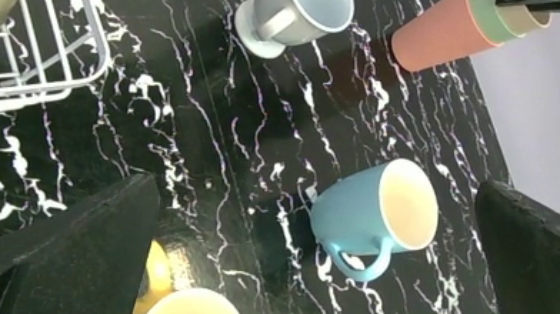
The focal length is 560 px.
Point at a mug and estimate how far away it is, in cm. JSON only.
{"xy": [380, 214], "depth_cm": 47.3}
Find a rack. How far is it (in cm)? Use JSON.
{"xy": [22, 62], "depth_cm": 40.5}
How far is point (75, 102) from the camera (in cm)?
42.4
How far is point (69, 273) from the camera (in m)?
0.099
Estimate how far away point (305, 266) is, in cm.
53.3
